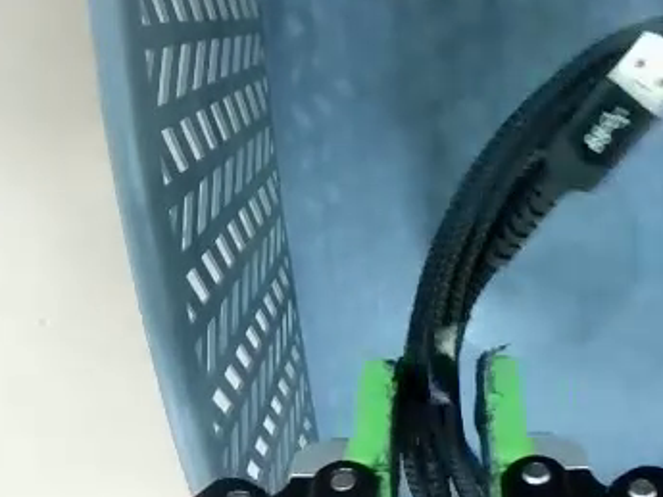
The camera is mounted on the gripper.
**Estimate the distance between the camera and pixel 12,240. Give it in centimetres. Number only.**
29.5

**Estimate the distance between the camera and pixel 162,286. Give it in centimetres. Number only.**
15.5

**Estimate the distance between the camera and pixel 339,141. Give it in centimetres. Number only.**
26.3

**Estimate the distance between the camera and pixel 58,233. Give it in centimetres. Number only.**
29.1

**Estimate the distance between the camera and pixel 279,196. Give it in centimetres. Number only.**
27.1

**Estimate the distance between the camera and pixel 227,142. Give it in centimetres. Number only.**
20.6

